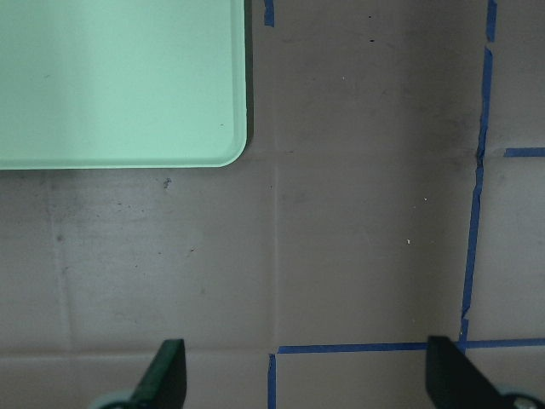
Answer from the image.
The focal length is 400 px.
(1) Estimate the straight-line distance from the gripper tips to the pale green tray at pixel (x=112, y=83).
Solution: The fingertips are 359 millimeters from the pale green tray at pixel (x=112, y=83).
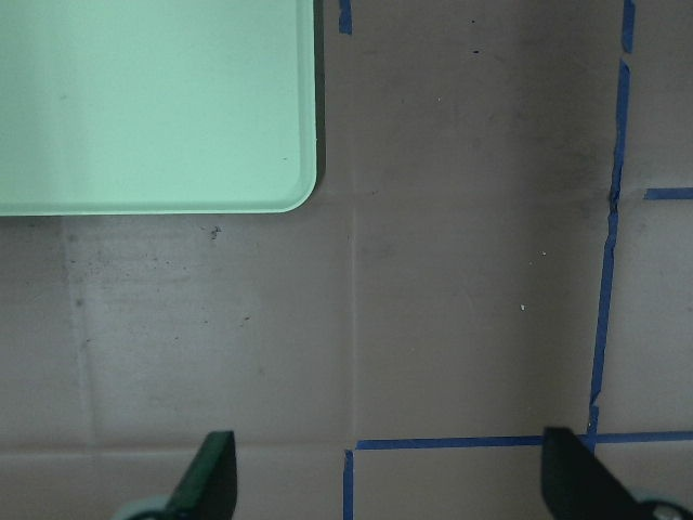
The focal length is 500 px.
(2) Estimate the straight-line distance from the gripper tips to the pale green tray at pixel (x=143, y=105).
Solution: The fingertips are 360 millimeters from the pale green tray at pixel (x=143, y=105).
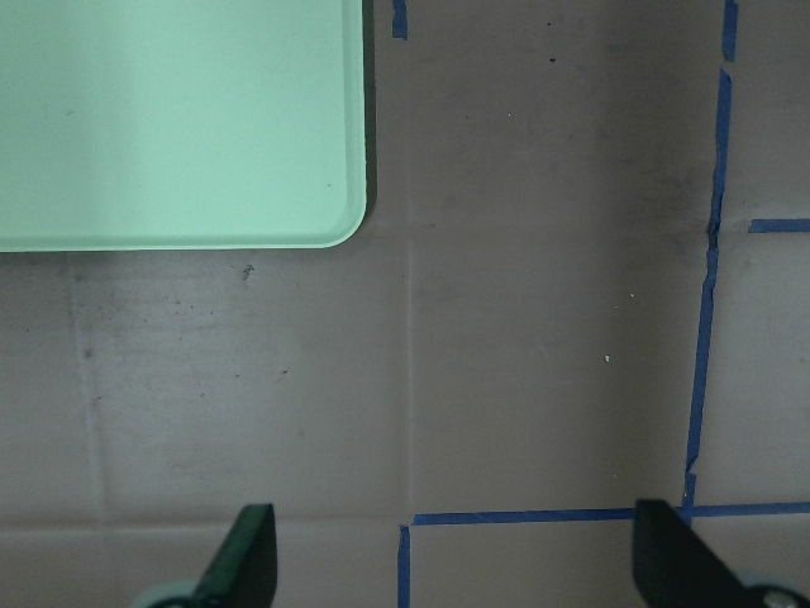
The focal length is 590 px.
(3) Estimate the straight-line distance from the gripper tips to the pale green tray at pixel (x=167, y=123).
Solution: The fingertips are 359 millimeters from the pale green tray at pixel (x=167, y=123).
